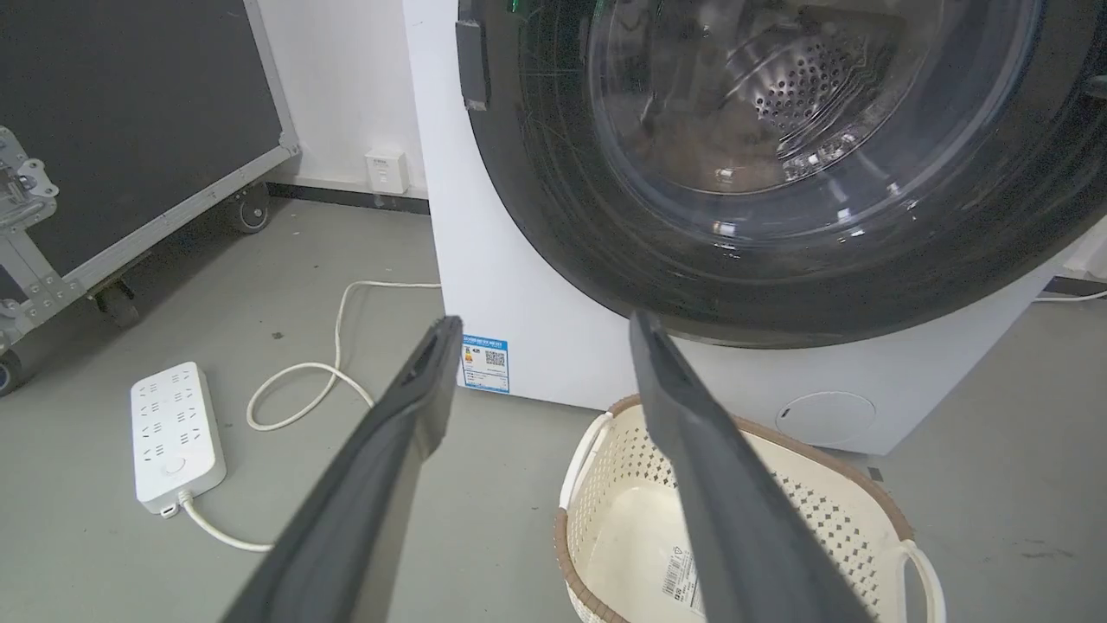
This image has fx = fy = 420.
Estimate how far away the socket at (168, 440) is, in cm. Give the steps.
Physical size: about 11.1 cm
Edges: (133, 448), (217, 431)
Size in pixels = sqrt((217 - 133)^2 + (448 - 431)^2) = 86 px
Distance from the camera = focal length * physical size / size in pixels = 420 * 11.1 / 86 = 54.2 cm
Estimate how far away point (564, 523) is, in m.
0.365
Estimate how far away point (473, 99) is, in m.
0.335
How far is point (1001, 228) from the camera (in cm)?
29.8
